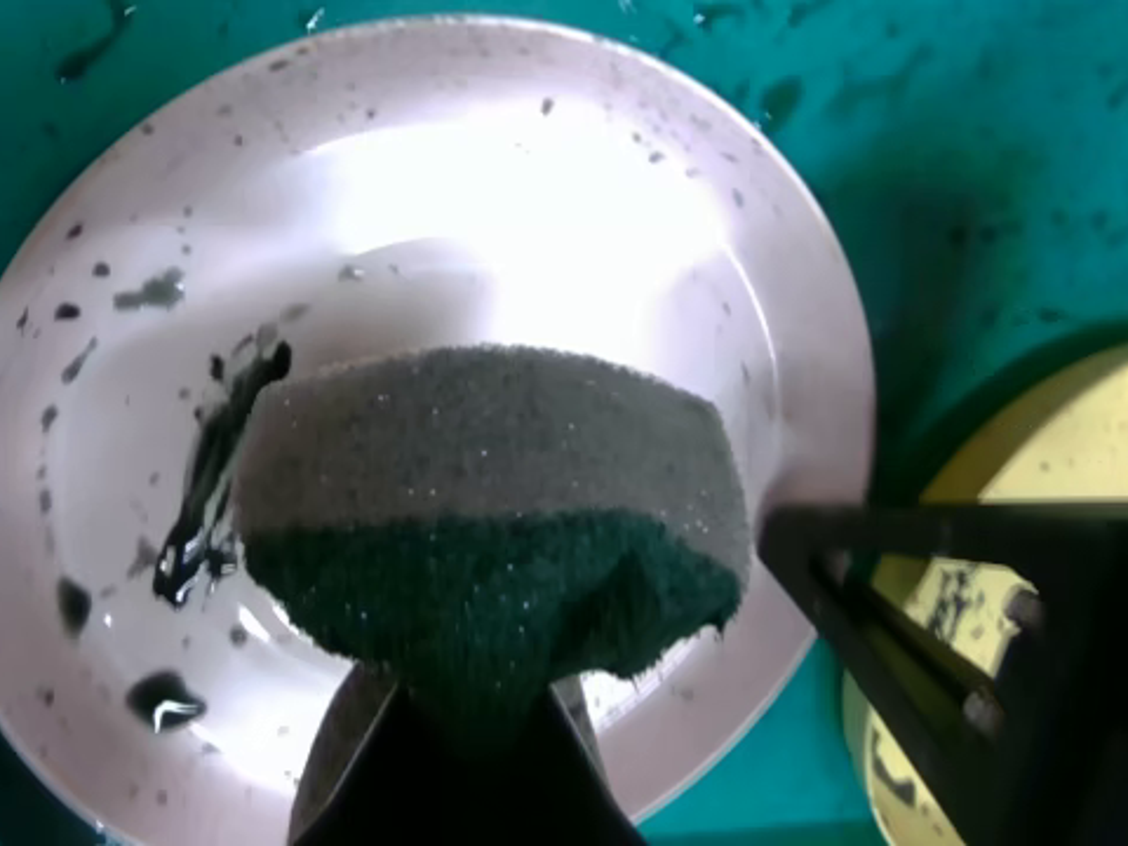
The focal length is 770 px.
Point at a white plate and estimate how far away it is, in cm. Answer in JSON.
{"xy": [445, 179], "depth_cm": 14.3}
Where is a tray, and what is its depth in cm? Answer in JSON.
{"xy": [992, 128], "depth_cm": 17.8}
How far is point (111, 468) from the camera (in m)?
0.147
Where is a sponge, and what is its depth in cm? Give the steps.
Pixel: (492, 527)
Endpoints: (449, 348), (534, 698)
Apparent span = sqrt((534 - 449)^2 + (698 - 348)^2) = 360 px
Actual span: about 3.5 cm
Depth = focal length * actual span / apparent span = 770 * 3.5 / 360 = 7.5 cm
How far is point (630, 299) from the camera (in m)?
0.164
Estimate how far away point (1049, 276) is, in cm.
19.7
